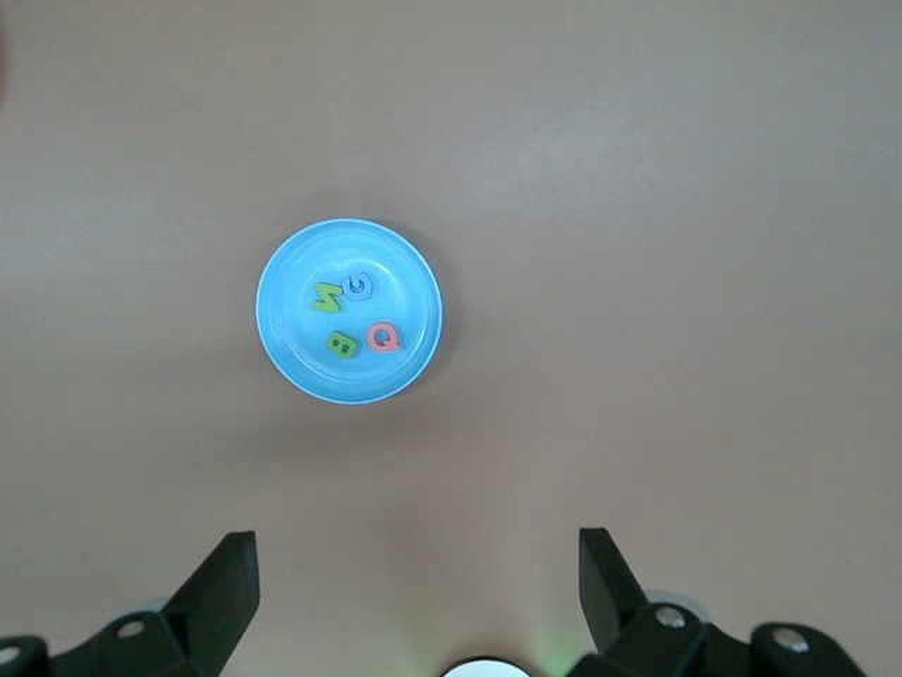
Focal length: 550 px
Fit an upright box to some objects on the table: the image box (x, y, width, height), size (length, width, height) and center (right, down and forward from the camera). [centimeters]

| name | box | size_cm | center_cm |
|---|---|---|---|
| blue plate | [257, 219, 186, 186] | [19.4, 19.2, 2.0] | [-10.8, -2.9, 59.4] |

